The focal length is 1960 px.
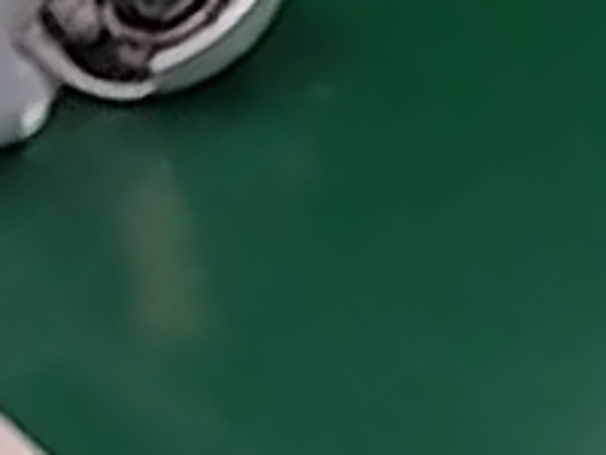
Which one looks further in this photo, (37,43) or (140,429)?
(140,429)

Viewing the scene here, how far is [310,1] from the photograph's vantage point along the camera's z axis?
2.541 feet

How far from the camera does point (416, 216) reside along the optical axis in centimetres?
81.8

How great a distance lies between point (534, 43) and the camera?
0.772m

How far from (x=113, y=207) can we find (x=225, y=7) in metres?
0.092

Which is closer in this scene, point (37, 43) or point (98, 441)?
point (37, 43)

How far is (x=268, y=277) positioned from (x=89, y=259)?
0.074 meters

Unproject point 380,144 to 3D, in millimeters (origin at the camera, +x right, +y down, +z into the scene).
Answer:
(31, -34, 796)

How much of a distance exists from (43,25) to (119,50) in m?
0.041

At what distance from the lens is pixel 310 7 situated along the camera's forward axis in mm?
772

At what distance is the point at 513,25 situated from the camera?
0.768m

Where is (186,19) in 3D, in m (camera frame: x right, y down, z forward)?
(-0.047, -0.083, 0.779)

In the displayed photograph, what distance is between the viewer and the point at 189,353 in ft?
2.700

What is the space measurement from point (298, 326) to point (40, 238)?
0.378 feet

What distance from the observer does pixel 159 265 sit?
796mm

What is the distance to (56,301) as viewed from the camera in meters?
0.802

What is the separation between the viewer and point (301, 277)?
0.808 metres

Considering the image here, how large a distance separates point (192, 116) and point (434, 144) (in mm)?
99

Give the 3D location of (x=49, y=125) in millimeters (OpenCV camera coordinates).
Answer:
(-97, -39, 749)

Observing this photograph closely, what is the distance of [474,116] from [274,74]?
0.082m
